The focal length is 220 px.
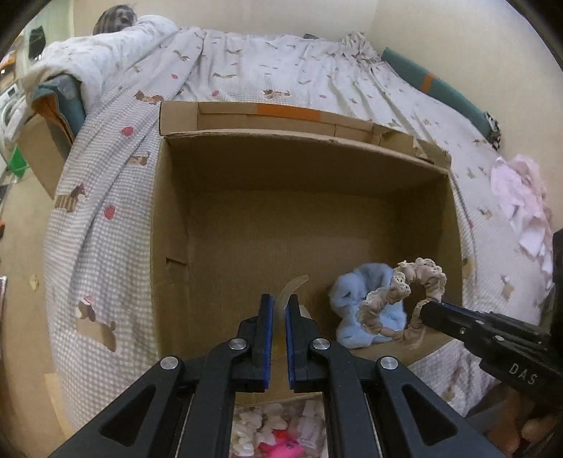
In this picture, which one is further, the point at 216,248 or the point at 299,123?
the point at 299,123

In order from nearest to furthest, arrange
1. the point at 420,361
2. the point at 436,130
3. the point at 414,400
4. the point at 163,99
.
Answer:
the point at 414,400
the point at 420,361
the point at 163,99
the point at 436,130

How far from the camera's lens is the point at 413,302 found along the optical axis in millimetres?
235

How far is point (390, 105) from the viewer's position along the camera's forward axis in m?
0.64

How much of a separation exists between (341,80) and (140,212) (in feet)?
2.74

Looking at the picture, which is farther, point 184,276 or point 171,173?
point 184,276

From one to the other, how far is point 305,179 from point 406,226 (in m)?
0.16

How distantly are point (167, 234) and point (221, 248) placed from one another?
0.09 meters

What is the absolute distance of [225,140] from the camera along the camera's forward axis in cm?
14.5

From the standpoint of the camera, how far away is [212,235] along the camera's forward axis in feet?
0.73

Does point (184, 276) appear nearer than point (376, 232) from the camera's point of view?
Yes

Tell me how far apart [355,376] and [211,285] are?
0.18 metres

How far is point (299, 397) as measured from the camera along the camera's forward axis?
0.386 feet

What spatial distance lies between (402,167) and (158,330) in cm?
24.3

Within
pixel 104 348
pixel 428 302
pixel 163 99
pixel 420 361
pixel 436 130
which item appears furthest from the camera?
pixel 436 130

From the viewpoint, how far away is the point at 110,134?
29.2 cm

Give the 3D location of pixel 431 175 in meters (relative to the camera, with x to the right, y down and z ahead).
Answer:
(0.167, -0.062, 0.201)

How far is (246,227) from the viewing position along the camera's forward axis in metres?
0.23

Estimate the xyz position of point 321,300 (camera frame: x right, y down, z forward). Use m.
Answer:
(0.044, 0.078, 0.231)

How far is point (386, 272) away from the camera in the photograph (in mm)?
207

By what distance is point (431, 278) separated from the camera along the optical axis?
0.13 metres

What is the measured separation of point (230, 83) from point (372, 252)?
22.61 inches

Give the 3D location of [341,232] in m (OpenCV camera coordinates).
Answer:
(0.071, 0.003, 0.257)
